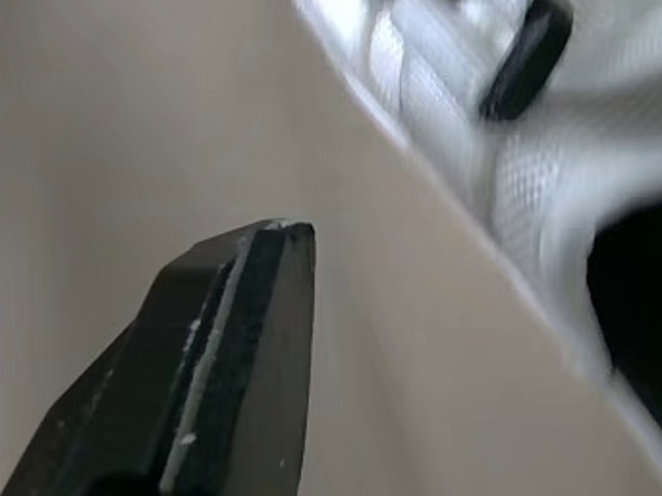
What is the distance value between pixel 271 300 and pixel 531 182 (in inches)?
1.08

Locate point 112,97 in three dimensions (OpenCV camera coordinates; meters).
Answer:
(-0.047, -0.033, 0.168)

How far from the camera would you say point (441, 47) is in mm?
76

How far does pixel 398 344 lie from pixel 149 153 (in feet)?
0.23

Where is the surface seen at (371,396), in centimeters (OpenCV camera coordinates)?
(0.6, 2.2, 11.6)

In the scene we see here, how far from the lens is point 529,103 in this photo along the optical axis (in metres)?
0.07

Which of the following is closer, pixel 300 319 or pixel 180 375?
pixel 180 375

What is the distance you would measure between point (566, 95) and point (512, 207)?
13 mm

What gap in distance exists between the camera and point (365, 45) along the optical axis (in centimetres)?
9.0

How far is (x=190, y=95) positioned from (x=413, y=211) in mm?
60

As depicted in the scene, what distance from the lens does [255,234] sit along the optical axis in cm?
8.3

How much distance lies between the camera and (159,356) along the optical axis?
0.07 m

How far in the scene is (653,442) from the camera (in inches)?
3.34

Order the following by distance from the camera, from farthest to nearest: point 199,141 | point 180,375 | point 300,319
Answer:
point 199,141 → point 300,319 → point 180,375

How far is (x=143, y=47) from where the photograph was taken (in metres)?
0.17

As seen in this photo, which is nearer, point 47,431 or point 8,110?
point 47,431

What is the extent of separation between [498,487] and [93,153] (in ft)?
0.36

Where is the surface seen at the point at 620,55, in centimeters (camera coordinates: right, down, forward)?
(2.7, -1.8, 6.6)

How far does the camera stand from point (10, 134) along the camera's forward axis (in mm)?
179

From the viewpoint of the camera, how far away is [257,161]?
142 mm

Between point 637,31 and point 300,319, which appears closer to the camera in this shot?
point 637,31

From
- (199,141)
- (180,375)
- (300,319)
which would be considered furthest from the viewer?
(199,141)
